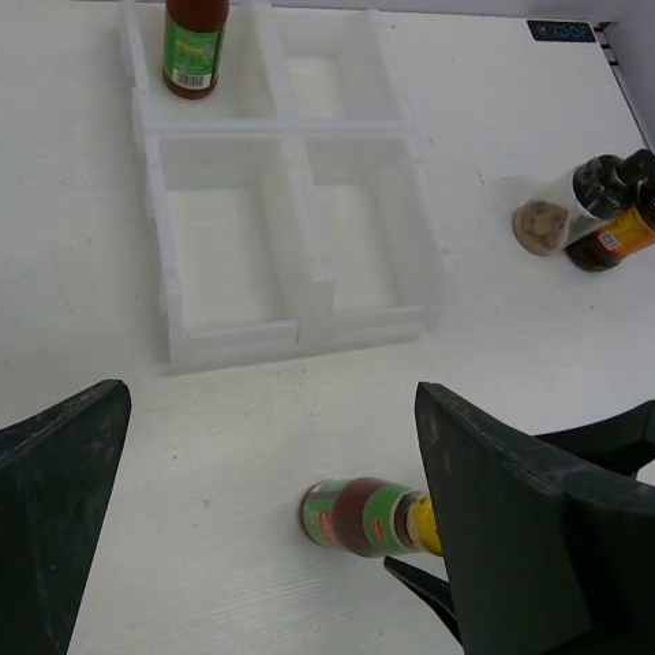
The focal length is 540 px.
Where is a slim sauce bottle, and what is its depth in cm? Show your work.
Pixel: (194, 21)
Edges: (163, 46), (219, 50)
Span in pixels = √((219 − 163)² + (50 − 46)²) = 56 px
Physical span ≈ 4.9 cm
Depth = focal length × physical span / span in pixels = 540 × 4.9 / 56 = 47.2 cm
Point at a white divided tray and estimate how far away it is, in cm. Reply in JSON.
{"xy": [288, 205], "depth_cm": 44.8}
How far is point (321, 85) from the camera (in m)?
0.574
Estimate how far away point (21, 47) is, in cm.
49.4
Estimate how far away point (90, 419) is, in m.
0.124
